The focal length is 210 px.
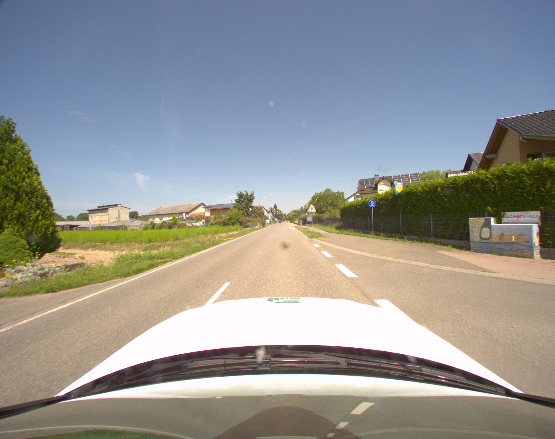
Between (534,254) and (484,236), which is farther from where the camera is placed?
(484,236)

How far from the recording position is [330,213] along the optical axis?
4192 centimetres

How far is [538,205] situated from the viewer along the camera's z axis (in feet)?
23.4

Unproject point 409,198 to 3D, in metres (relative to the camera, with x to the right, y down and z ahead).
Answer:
(7.78, -1.16, 12.62)

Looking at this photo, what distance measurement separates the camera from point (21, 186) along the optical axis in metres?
7.63

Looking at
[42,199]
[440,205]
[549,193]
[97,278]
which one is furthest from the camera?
[440,205]

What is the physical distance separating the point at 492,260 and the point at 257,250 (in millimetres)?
9066

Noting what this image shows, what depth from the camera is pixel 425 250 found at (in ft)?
29.8

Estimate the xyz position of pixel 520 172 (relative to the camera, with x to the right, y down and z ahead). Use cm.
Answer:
(867, -164, 754)

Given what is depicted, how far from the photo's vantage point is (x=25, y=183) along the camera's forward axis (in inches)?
308

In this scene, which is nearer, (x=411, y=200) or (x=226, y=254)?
(x=226, y=254)

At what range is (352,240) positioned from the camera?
14023 mm

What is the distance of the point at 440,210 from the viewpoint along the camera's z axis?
10442mm

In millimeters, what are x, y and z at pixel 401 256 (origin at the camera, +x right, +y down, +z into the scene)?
(4638, 1470, 8013)

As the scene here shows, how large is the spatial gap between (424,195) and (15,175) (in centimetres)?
1798

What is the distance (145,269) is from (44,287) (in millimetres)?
2298

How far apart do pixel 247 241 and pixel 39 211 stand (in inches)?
402

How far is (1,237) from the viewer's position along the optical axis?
6875 millimetres

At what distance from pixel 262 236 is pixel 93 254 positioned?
45.7 ft

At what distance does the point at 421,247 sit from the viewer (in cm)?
1002

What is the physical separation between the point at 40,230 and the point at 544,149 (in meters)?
27.7

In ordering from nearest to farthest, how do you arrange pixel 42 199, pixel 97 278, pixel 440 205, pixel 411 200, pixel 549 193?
pixel 97 278 < pixel 549 193 < pixel 42 199 < pixel 440 205 < pixel 411 200

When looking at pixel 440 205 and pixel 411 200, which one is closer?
pixel 440 205
